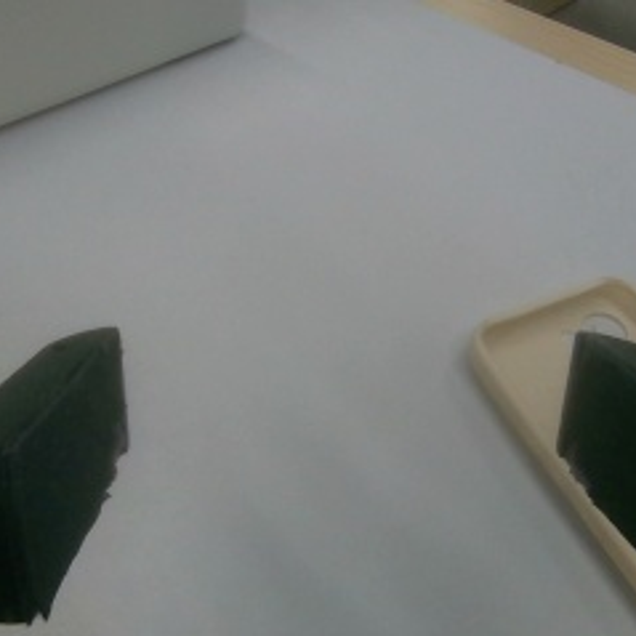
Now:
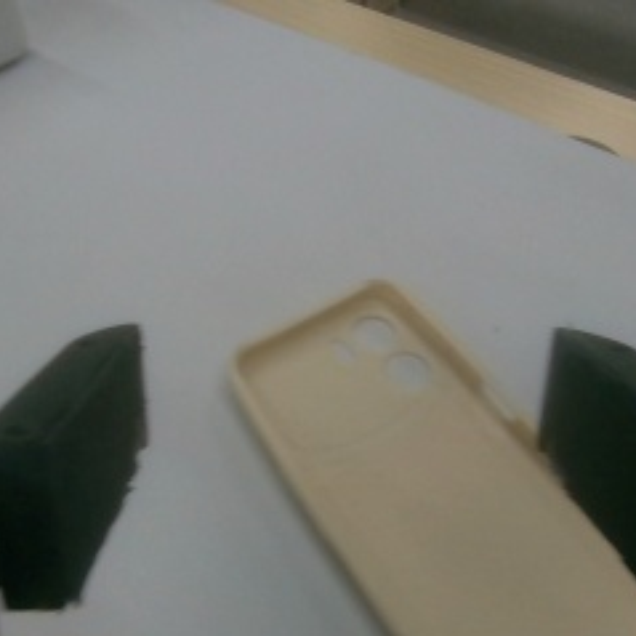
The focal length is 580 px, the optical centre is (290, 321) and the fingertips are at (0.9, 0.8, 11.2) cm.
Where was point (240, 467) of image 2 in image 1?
[482, 435]
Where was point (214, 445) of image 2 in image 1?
[455, 412]
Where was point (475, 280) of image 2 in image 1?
out of view
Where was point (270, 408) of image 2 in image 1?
[509, 385]
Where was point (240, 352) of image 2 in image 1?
[485, 329]
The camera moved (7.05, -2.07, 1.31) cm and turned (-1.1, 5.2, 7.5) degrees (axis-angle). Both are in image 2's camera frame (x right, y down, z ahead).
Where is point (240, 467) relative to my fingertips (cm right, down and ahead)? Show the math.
Match in image 1: (482, 435)
Lens distortion: small
Without the rotation = (482, 435) rotated by (1.1, -5.2, -7.5) degrees = (437, 399)
Parallax in x = 437 − 240 = 197 px
Pixels from centre = 437 − 290 = 147 px
Depth = (focal length × move right − pixels from centre × move ahead) / parallax = (580 × 7.05 − 147 × 1.31) / 197 = (4089 − 192.57) / 197 = 3896.43 / 197 = 19.8 cm
Right of the camera = (x − centre x) × depth / focal length = (240 − 290) × 19.8 / 580 = -1.7 cm
Down from the camera = (y − centre y) × depth / focal length = (467 − 321) × 19.8 / 580 = 5.0 cm
Offset = (right, down, depth) − fingertips = (-1.7, 5.0, 19.8) − (0.9, 0.8, 11.2) = (-2.6, 4.2, 8.6) cm
Between the fingers? no
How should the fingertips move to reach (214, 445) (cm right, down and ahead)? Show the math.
Match in image 1: (455, 412)
Lens distortion: small
Without the rotation = (455, 412) rotated by (1.1, -5.2, -7.5) degrees = (409, 380)
Parallax in x = 409 − 214 = 195 px
Pixels from centre = 409 − 290 = 119 px
Depth = (focal length × move right − pixels from centre × move ahead) / parallax = (580 × 7.05 − 119 × 1.31) / 195 = (4089 − 155.89) / 195 = 3933.11 / 195 = 20.2 cm
Right of the camera = (x − centre x) × depth / focal length = (214 − 290) × 20.2 / 580 = -2.6 cm
Down from the camera = (y − centre y) × depth / focal length = (445 − 321) × 20.2 / 580 = 4.3 cm
Offset = (right, down, depth) − fingertips = (-2.6, 4.3, 20.2) − (0.9, 0.8, 11.2) = (-3.5, 3.5, 9.0) cm
Between the fingers? no
